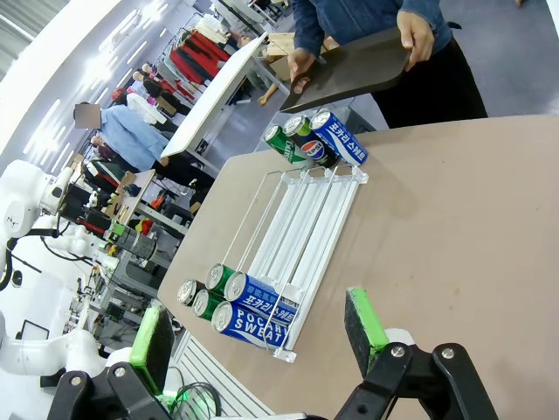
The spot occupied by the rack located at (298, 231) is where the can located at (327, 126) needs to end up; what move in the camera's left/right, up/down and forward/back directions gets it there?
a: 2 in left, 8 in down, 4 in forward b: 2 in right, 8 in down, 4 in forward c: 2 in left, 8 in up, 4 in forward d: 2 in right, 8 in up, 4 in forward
a
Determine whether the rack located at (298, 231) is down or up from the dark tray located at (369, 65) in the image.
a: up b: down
b
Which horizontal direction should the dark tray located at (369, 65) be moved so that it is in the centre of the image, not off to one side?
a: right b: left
b
